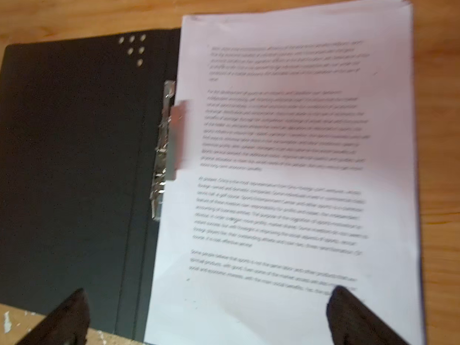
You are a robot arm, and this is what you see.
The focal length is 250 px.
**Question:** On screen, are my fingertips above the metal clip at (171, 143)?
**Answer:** No.

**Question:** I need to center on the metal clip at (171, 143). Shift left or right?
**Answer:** Should be left.

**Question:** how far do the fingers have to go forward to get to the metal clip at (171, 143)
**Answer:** Around 17.2cm forward.

